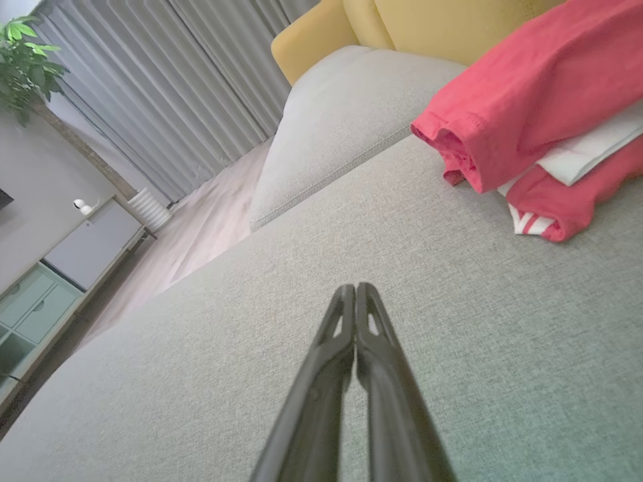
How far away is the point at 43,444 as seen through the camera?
0.367 metres

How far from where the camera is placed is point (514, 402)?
13.3 cm

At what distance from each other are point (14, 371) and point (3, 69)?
7.542 feet

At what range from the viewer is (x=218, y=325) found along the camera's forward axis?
1.028ft

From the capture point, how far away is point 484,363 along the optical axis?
15.1 centimetres

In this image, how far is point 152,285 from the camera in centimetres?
209.3

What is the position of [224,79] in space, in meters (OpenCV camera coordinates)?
(-0.954, -1.594, 3.478)

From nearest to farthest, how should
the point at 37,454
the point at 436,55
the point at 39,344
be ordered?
the point at 37,454
the point at 436,55
the point at 39,344

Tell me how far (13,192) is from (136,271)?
3.372 ft

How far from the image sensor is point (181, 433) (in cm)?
23.8

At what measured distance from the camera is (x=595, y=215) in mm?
171

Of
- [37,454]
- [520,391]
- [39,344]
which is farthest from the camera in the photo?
[39,344]

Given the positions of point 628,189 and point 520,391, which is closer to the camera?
point 520,391

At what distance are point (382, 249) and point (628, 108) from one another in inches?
6.69

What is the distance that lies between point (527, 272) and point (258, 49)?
373.0 centimetres

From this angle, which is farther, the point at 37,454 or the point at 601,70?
the point at 37,454

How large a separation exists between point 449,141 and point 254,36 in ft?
11.960

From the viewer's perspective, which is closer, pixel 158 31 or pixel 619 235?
pixel 619 235

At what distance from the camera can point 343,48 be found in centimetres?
233.2

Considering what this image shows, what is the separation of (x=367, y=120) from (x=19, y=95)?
339.1cm

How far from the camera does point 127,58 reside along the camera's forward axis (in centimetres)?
339.6

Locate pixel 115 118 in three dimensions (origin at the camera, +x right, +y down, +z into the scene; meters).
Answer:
(-2.121, -1.264, 3.672)

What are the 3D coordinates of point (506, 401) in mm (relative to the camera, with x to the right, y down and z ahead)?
(83, 72, 135)
